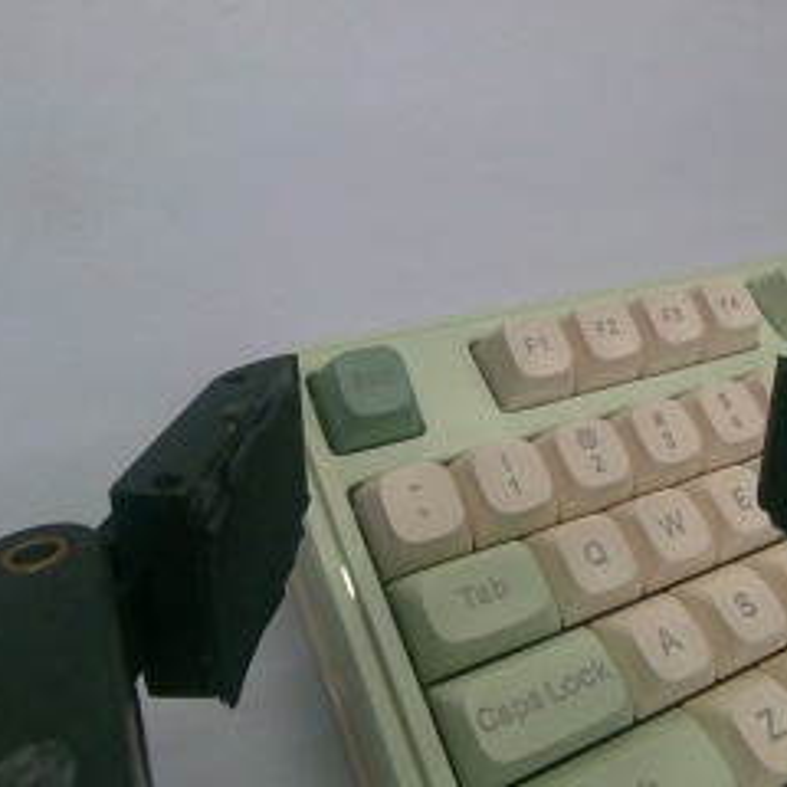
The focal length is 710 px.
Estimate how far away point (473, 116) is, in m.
0.281
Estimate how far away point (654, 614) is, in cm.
12.8
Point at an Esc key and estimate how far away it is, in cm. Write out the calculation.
Pixel: (365, 395)
Edge pixels: (349, 351), (378, 445)
Size in pixels = √((378 − 349)² + (445 − 351)²) = 98 px
True size ≈ 1.9 cm
Depth = focal length × true size ÷ size in pixels = 710 × 1.9 ÷ 98 = 13.8 cm
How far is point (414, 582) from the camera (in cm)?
12.2
